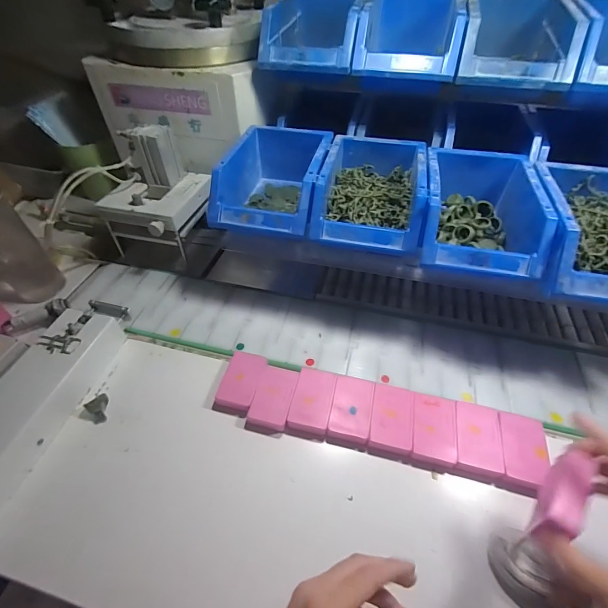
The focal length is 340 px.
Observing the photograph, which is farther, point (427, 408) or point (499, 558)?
point (427, 408)

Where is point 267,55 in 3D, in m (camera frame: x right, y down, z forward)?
(-0.047, -0.321, 0.435)

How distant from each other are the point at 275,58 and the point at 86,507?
0.58 meters

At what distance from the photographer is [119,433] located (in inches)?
15.55

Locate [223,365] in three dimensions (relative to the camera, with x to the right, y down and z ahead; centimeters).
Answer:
(-10.6, 8.0, 43.9)

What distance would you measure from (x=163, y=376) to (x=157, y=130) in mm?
346

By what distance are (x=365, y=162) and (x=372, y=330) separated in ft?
0.78

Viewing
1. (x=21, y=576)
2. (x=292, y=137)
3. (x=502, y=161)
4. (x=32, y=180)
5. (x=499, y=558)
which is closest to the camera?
(x=499, y=558)

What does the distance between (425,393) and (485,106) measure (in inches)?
18.41

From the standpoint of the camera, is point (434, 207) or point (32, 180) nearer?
point (434, 207)

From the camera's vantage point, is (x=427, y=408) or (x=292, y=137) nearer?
(x=427, y=408)

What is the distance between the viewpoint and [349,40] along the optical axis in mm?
413

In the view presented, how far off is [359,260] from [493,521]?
0.971ft

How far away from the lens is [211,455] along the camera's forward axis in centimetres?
42.1

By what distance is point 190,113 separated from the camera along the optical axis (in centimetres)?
50.7

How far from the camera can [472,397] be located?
0.40 metres

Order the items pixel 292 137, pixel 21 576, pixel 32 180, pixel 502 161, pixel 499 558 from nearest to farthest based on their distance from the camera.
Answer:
pixel 499 558, pixel 21 576, pixel 502 161, pixel 292 137, pixel 32 180

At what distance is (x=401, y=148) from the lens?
455 millimetres

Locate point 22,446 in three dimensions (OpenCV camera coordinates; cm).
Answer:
(-28.3, 14.4, 33.9)

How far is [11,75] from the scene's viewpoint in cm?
92.7

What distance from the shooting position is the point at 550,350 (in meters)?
0.44

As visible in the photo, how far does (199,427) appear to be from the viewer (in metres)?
0.43

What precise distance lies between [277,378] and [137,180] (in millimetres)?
376
